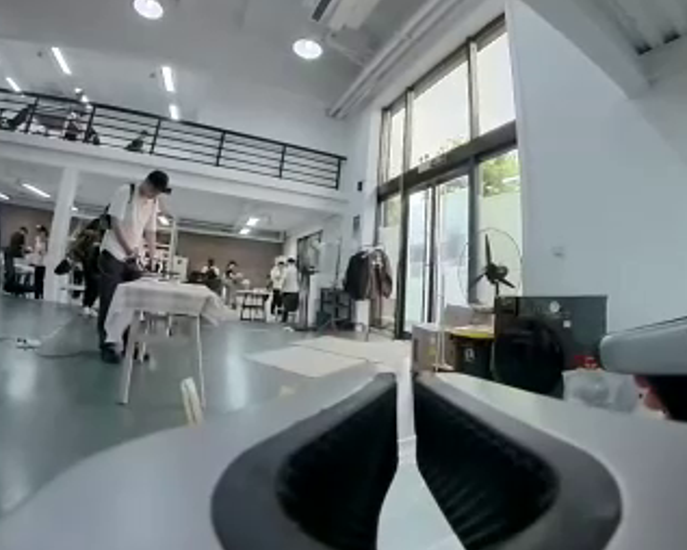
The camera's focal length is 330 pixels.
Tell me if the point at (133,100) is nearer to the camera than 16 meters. Yes.
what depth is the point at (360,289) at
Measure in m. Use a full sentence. Relative to the camera, the point at (360,289) sits at a depth of 5.03 meters.
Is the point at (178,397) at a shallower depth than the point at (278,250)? Yes.
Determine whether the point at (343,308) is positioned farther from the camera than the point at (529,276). Yes.
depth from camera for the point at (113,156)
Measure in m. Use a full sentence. From the viewpoint of this photo, the point at (113,156) is 5.00 meters away.
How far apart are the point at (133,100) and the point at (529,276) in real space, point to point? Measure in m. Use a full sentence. Measured point to point, the point at (133,100) and the point at (529,276) are 9.39 meters apart.
